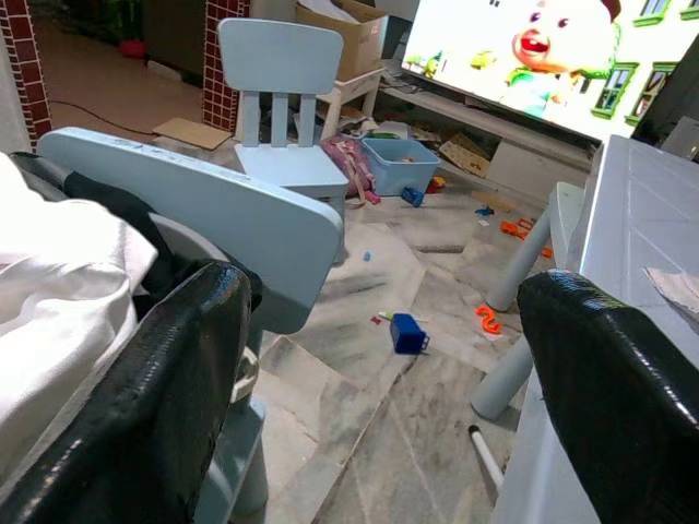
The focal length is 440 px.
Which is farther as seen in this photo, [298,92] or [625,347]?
[298,92]

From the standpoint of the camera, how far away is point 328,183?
1.252 metres

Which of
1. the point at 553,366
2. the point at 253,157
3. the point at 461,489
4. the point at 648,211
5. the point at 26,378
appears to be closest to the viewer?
the point at 553,366

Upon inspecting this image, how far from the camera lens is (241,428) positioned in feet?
2.073

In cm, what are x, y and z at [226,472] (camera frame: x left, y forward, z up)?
(16.0, 58.4, -27.9)

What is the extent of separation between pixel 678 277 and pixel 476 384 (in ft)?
3.023

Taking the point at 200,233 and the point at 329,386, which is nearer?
the point at 200,233

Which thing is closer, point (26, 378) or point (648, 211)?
point (26, 378)

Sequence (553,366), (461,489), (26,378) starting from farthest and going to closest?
(461,489) → (26,378) → (553,366)

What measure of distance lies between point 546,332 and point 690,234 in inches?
16.61

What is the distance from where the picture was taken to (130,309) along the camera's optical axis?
295mm

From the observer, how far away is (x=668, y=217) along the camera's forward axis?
431mm

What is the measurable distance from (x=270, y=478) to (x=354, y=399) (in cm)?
26.8

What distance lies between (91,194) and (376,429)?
0.788 meters

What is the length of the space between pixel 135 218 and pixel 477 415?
937 millimetres

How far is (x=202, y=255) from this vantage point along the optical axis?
1.476 ft

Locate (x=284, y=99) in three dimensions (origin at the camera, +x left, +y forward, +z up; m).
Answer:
(0.191, 1.328, 0.478)

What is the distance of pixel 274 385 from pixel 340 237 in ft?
2.156

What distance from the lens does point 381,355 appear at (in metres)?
1.180

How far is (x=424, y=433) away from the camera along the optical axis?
103.0 centimetres

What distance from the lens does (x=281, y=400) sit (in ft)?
3.321

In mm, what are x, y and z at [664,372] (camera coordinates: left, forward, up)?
(-45, 63, -16)

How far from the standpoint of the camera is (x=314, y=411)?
3.314 ft
